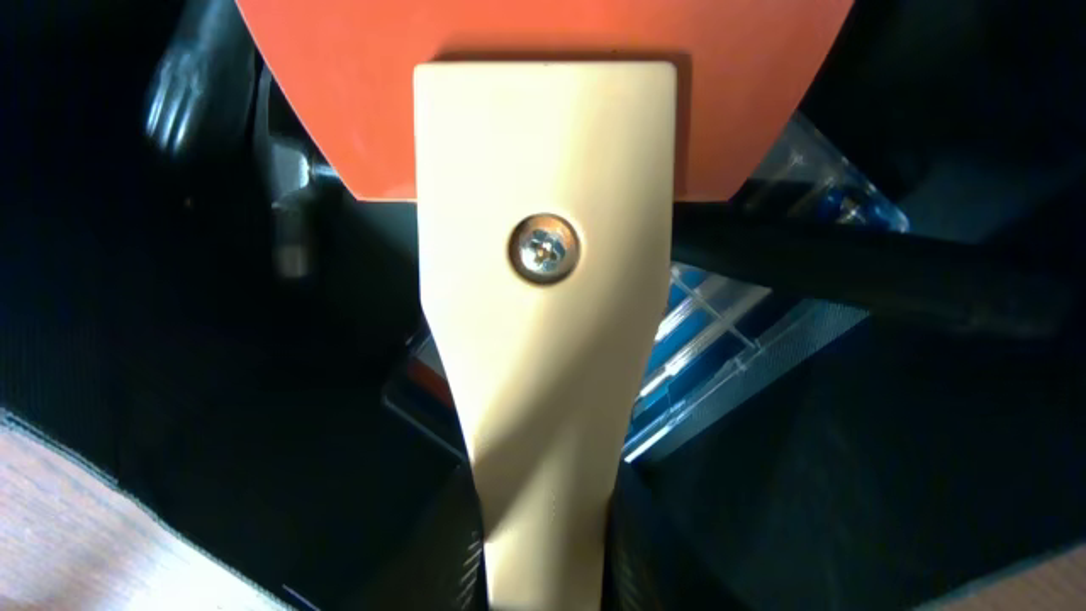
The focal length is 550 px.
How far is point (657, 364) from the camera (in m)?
0.158
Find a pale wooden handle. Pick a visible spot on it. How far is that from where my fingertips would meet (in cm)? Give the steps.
Where the fingertips would meet: at (536, 505), depth ≈ 9.5 cm
Pale wooden handle: at (545, 136), depth ≈ 6.3 cm
Forward = object depth - fingertip depth = 6.3 - 9.5 = -3.2 cm
Right of the fingertips ≈ 0.1 cm
Down from the fingertips ≈ -5.4 cm
Straight-line distance = √(forward² + right² + down²) = √((-3.2)² + 0.1² + (-5.4)²) = 6.3 cm
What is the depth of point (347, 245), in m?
0.155
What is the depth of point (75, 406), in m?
0.107
